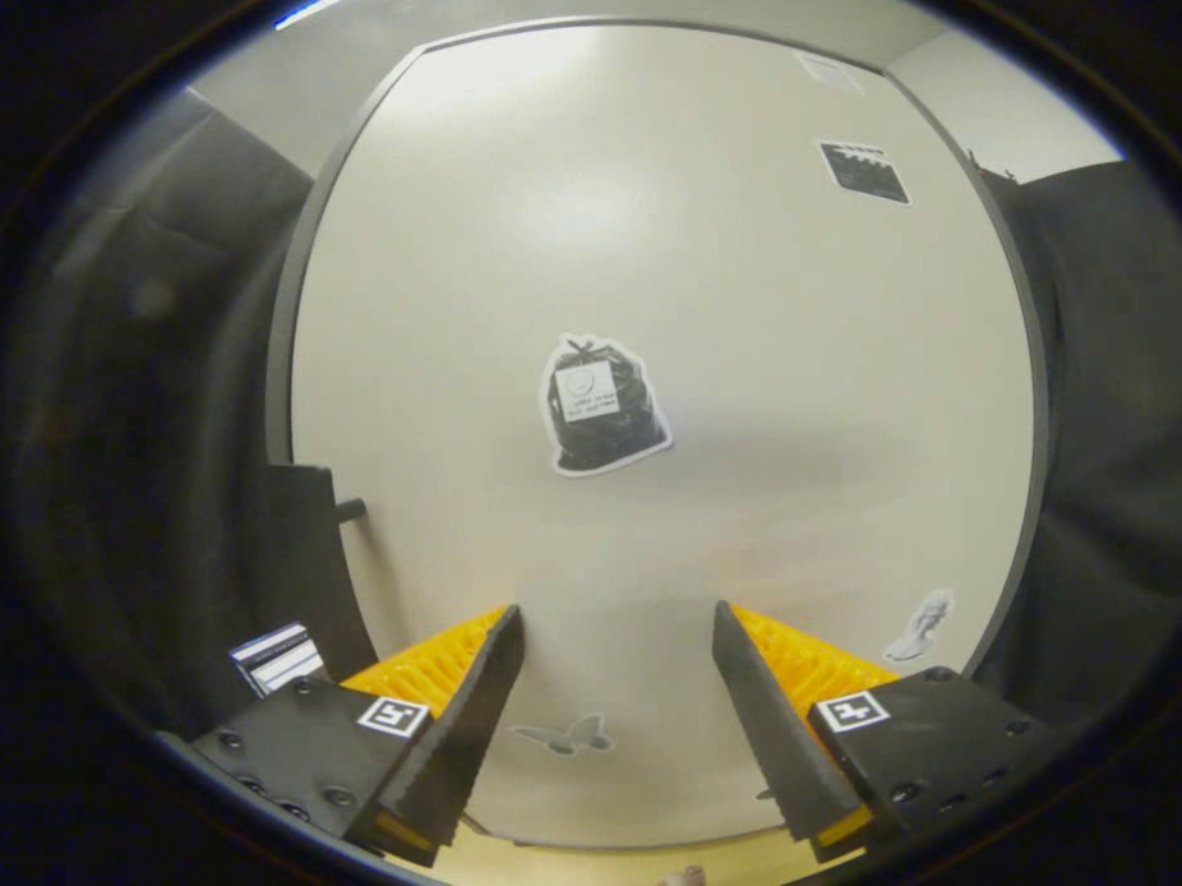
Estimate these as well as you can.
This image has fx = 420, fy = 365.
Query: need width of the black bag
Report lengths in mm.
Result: The physical width of the black bag comes out to 34 mm.
